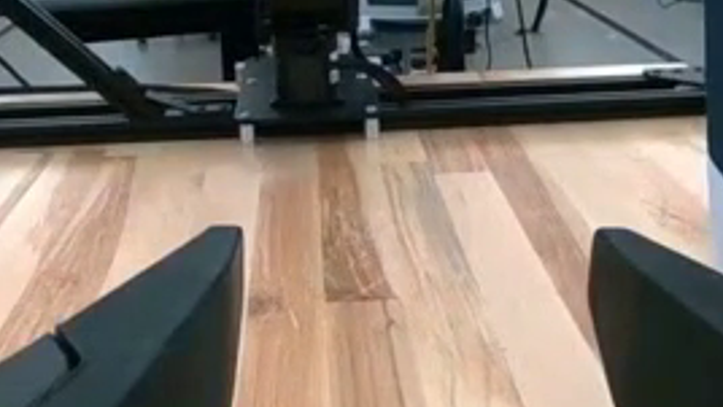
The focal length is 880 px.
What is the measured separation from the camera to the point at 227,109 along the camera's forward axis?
2.554 feet

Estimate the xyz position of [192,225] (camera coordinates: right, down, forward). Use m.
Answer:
(-0.117, 0.014, 0.609)

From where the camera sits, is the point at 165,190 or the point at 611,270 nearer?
the point at 611,270

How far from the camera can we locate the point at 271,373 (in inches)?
17.56

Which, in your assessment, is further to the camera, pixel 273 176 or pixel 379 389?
pixel 273 176

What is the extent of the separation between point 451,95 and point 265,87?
177mm

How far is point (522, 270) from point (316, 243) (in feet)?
0.435

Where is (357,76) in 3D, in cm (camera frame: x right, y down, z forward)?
(-0.4, -12.0, 81.9)

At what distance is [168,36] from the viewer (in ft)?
3.714

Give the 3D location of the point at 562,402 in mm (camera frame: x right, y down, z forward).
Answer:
(92, 91, 419)

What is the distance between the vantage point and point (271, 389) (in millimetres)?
431

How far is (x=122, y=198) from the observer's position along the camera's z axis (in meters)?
0.657

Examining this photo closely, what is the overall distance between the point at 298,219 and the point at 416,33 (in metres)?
1.992

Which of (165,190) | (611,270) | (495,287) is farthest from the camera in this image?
(165,190)

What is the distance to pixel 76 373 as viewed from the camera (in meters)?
0.069

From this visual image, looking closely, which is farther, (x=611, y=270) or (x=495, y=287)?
(x=495, y=287)

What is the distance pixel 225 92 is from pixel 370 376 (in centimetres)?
45.5

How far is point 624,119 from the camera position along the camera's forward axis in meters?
0.799

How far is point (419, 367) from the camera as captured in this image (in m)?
0.446

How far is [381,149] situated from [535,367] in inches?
12.85

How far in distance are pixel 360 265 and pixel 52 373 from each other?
481mm

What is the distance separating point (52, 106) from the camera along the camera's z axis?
2.653 ft

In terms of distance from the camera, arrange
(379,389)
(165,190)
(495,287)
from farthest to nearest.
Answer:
(165,190) → (495,287) → (379,389)
